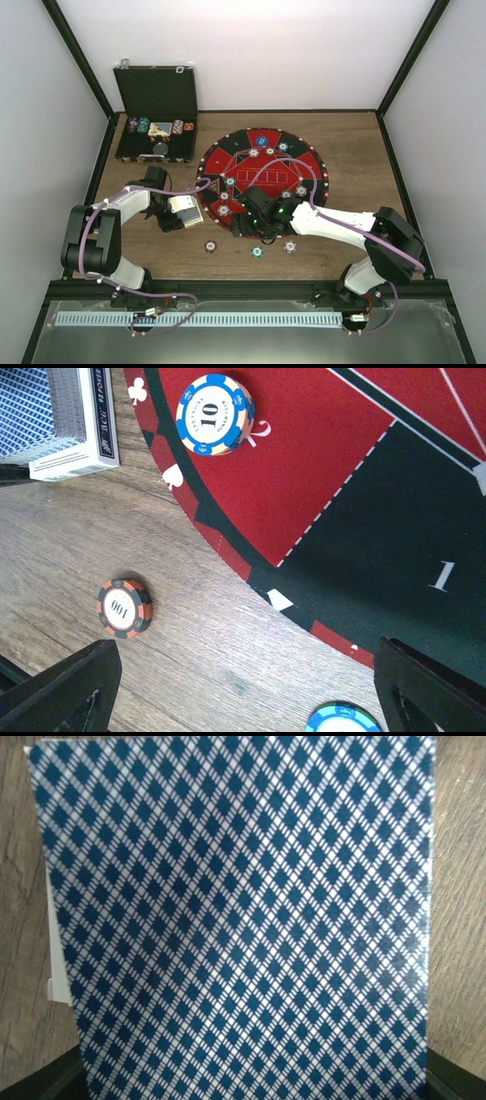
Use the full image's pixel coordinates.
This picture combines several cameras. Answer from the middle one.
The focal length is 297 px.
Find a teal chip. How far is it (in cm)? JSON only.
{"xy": [343, 719], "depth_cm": 15.0}
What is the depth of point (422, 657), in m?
0.076
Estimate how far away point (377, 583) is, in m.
0.139
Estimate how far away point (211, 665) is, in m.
0.182
